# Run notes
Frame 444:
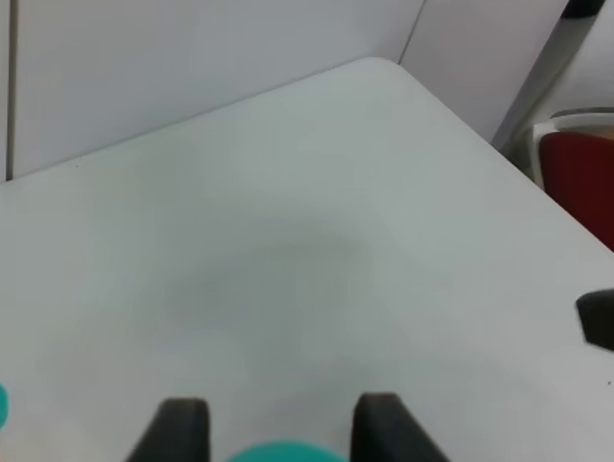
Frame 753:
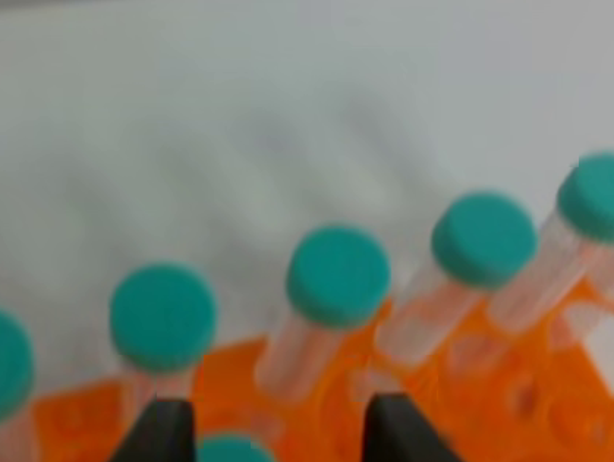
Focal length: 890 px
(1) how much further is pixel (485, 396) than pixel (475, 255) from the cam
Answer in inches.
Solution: 2.7 in
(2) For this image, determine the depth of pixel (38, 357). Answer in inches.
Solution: 11.2 in
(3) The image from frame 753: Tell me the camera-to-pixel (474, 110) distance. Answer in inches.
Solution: 15.0 in
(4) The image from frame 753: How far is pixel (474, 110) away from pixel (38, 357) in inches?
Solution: 8.1 in
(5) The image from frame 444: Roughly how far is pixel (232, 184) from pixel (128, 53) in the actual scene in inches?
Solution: 4.8 in
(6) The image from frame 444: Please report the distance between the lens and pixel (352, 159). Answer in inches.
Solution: 27.0 in
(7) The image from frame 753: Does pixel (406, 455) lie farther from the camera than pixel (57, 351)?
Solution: No
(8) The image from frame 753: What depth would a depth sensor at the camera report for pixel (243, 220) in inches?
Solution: 12.9 in
